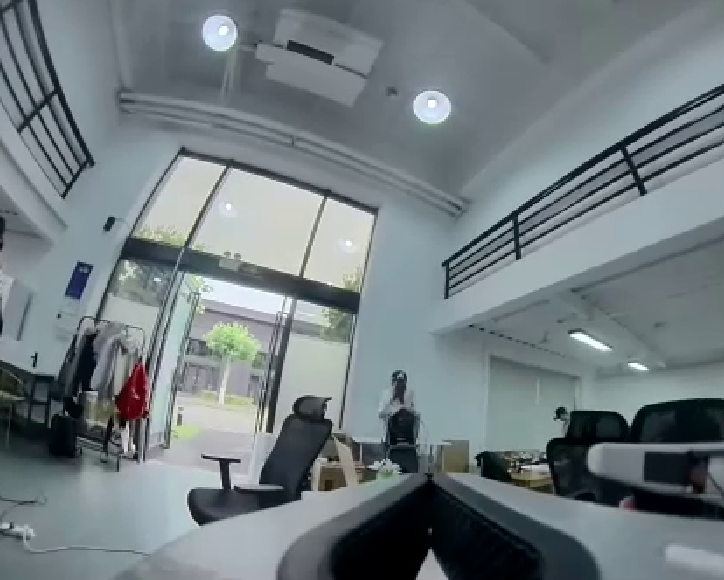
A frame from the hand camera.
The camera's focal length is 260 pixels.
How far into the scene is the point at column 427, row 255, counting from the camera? Around 4.195 m.
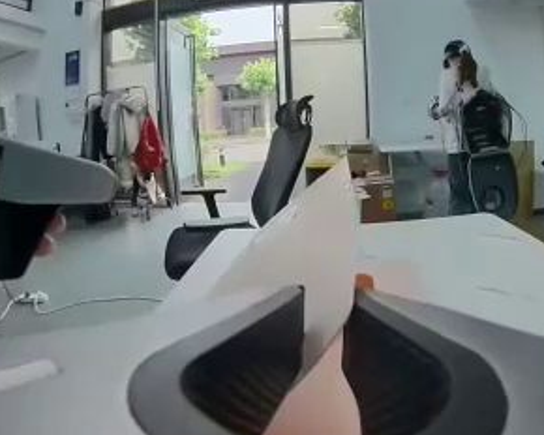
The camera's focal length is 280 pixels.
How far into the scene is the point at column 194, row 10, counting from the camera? Around 2.754 m.
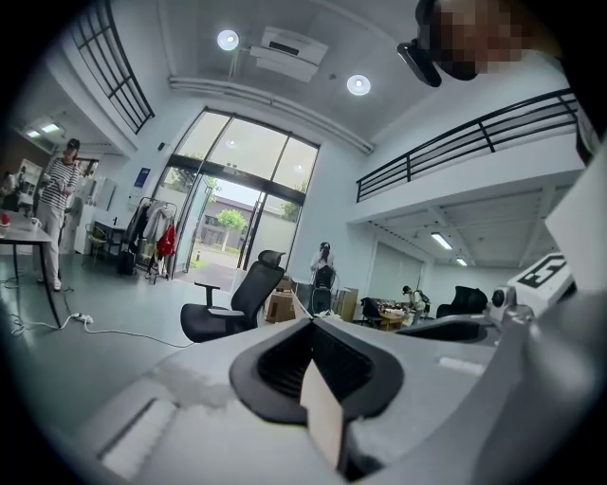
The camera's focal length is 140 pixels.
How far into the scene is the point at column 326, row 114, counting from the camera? Around 2.805 m.
